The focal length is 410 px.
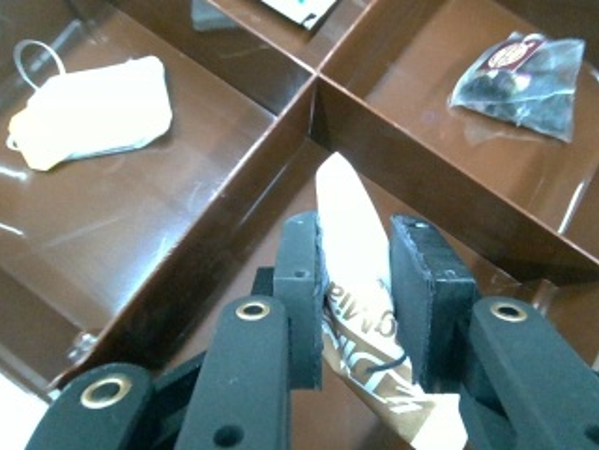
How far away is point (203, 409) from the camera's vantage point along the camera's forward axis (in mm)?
51

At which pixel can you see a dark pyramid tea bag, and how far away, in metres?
(523, 83), 0.173 metres

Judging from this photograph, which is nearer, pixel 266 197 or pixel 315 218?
pixel 315 218

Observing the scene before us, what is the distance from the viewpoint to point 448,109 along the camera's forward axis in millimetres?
192

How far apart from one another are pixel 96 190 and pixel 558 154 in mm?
212

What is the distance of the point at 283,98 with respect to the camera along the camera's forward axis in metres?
0.17

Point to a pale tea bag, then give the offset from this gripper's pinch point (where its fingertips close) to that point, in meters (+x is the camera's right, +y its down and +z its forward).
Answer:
(92,111), offset (-0.104, -0.056, 0.065)

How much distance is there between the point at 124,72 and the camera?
18.3 centimetres

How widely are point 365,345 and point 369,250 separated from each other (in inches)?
0.85

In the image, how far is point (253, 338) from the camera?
0.212 ft

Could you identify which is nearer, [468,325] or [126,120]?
[468,325]

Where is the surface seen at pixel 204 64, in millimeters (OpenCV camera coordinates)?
(-43, -73, 188)

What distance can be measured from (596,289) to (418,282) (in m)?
0.10

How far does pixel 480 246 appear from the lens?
16.9 centimetres

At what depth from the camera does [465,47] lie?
200 millimetres

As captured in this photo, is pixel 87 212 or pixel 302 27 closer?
pixel 87 212

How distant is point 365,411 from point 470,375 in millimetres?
103

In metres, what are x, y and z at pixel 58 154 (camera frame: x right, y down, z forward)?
(-0.101, -0.029, 0.175)

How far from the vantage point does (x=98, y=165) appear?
17.9 centimetres
